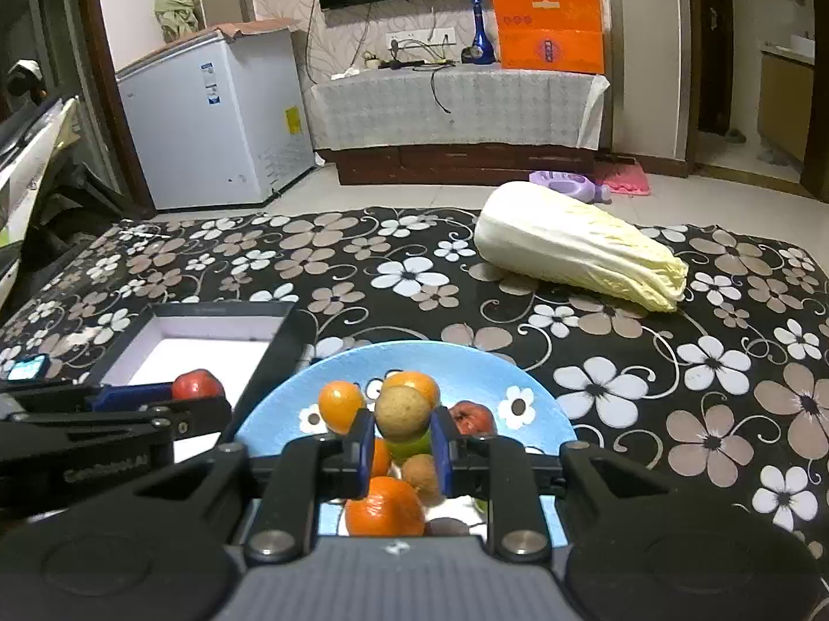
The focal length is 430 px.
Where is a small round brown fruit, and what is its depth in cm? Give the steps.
Position in the image: (403, 413)
Edges: (403, 386), (403, 442)
Span in pixels = 442 - 386 = 56 px
True span ≈ 1.9 cm
Distance = focal length × true span / span in pixels = 430 × 1.9 / 56 = 14.6 cm
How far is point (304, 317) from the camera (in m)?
0.408
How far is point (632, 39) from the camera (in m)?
1.441
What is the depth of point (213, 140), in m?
1.771
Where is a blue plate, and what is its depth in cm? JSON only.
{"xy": [529, 416], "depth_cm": 25.2}
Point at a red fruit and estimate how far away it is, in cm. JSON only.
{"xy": [197, 384], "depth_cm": 20.7}
